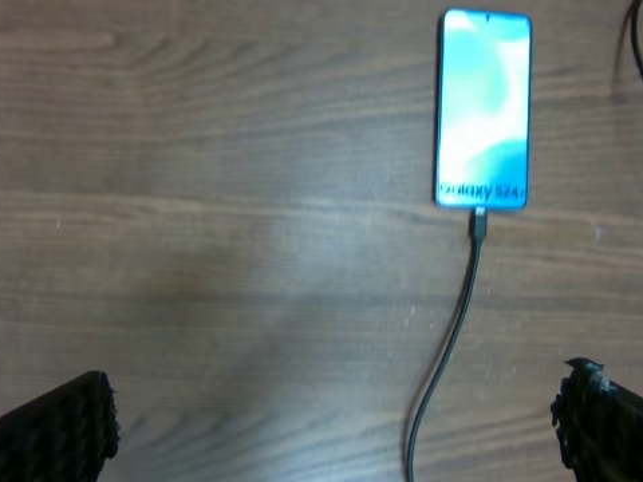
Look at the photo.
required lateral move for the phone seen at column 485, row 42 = Right
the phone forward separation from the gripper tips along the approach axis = 31 centimeters
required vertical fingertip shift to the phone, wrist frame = 6 centimeters up
